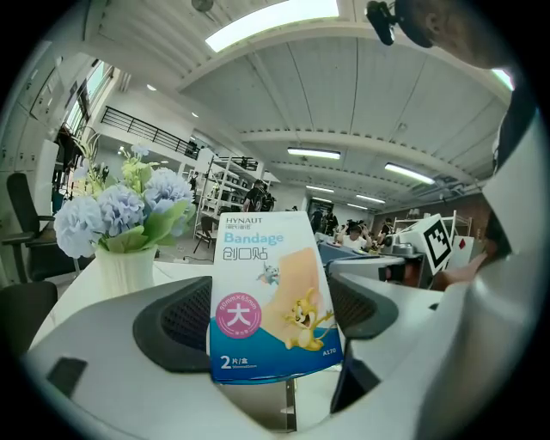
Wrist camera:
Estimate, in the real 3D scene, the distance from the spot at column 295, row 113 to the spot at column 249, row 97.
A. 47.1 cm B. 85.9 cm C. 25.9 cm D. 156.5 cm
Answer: B
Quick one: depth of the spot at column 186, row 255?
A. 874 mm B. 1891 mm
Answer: B
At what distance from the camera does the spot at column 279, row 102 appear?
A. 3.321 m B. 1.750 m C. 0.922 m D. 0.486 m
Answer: B
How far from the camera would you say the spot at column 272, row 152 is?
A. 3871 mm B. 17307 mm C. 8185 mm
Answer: A
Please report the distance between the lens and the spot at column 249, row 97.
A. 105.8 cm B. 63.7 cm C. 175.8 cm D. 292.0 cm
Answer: C
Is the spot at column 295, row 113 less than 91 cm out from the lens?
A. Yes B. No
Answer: B
